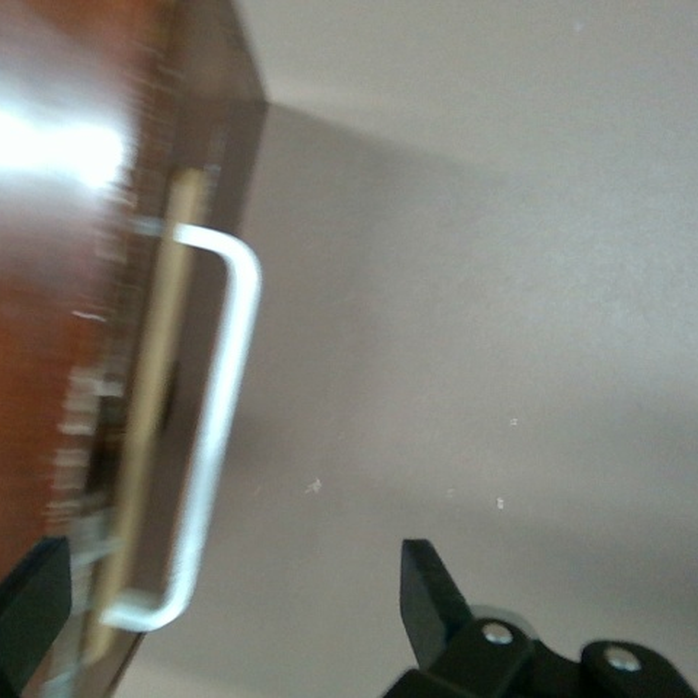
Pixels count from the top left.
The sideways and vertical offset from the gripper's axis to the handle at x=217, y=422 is 1.0 centimeters to the left and 3.1 centimeters up.
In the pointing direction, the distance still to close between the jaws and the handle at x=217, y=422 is 5.7 centimeters.
